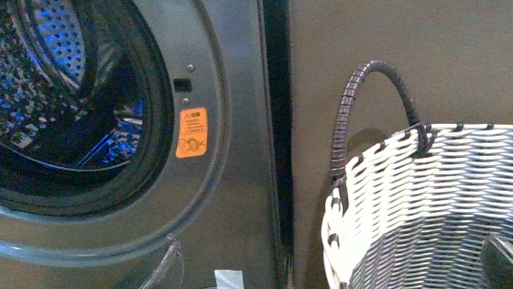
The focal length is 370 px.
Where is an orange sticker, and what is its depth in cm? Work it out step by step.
Pixel: (192, 132)
Edge pixels: (179, 131), (207, 132)
Size in pixels = sqrt((207 - 179)^2 + (132 - 131)^2) = 28 px
Physical size: about 3.3 cm
Distance from the camera = focal length * physical size / size in pixels = 370 * 3.3 / 28 = 43.6 cm
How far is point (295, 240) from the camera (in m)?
0.534
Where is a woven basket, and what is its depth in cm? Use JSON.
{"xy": [476, 179], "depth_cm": 40.6}
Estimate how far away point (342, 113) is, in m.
0.274
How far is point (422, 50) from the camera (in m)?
0.376
